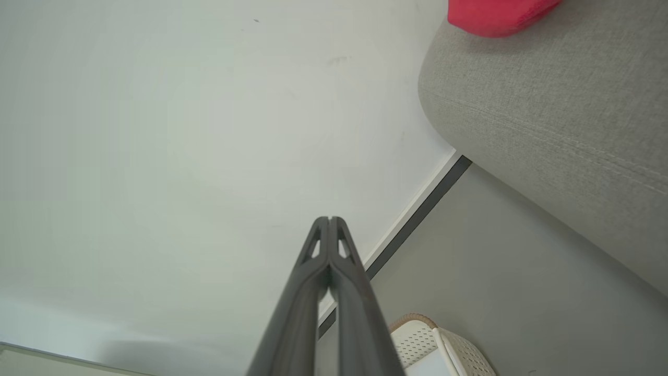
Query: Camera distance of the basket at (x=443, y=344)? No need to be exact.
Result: Maybe 0.38 metres.
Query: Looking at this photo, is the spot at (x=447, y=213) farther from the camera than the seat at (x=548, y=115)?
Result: Yes.
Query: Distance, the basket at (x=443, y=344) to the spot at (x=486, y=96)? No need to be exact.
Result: The distance is about 0.35 metres.
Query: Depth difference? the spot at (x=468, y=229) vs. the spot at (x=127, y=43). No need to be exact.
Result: 0.16 metres behind.
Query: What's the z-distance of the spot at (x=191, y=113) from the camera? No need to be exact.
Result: 0.53 metres from the camera.
